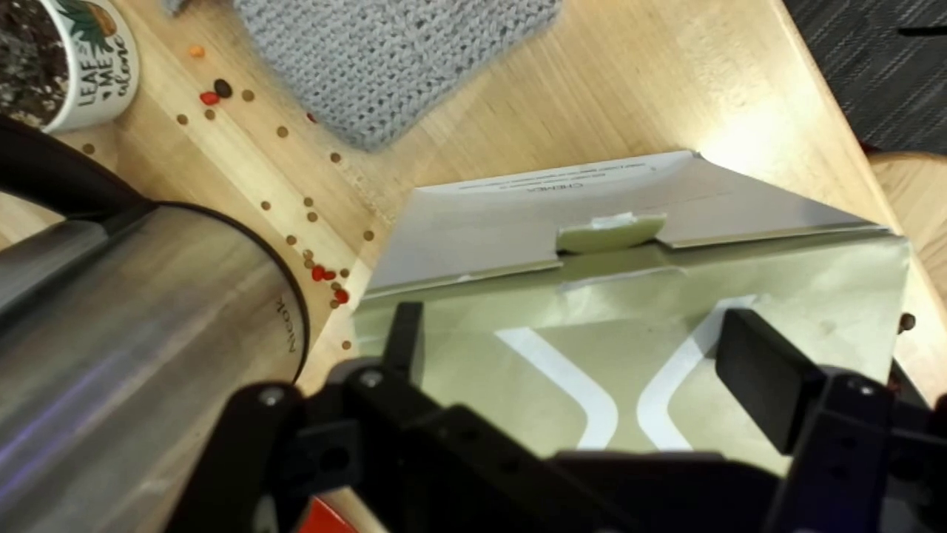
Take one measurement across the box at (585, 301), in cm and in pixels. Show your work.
Actual size ~ 15.4 cm
Opposite edges: (369, 287), (897, 322)
Size in the image = sqrt((897 - 369)**2 + (322 - 287)**2) = 529 px
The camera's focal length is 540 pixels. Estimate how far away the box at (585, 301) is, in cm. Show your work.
Distance = focal length * actual size / size in the image = 540 * 15.4 / 529 = 15.7 cm
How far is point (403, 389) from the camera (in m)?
0.110
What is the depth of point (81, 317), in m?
0.224
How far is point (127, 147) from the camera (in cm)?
30.5
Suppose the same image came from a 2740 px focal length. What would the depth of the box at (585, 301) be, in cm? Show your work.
Distance = focal length * actual size / size in the image = 2740 * 15.4 / 529 = 79.8 cm
